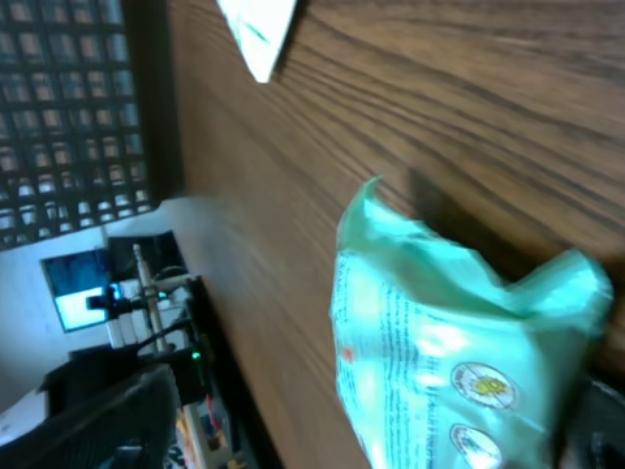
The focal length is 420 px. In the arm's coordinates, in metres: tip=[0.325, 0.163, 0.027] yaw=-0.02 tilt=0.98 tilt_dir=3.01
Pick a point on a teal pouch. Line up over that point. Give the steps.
Teal pouch: at (460, 345)
Where the gripper would land: (395, 376)
Offset right in the picture ≈ 0.014 m
Offset up in the picture ≈ 0.014 m
Picture right, in the arm's axes = (cos(yaw), sin(yaw)) = (cos(-0.02), sin(-0.02)) = (1.000, -0.020)
Picture up, in the arm's axes = (-sin(yaw), cos(yaw)) = (0.020, 1.000)
Move = offset right * picture right + offset up * picture up = 0.014 * (1.000, -0.020) + 0.014 * (0.020, 1.000) = (0.014, 0.014) m
Target = tip + move = (0.325, 0.163) + (0.014, 0.014) = (0.339, 0.177) m
Distance to move = sqrt(0.014^2 + 0.014^2) = 0.01980 m
Lined up to begin with (within 0.02 m)? 0.01980 < 0.02, so yes
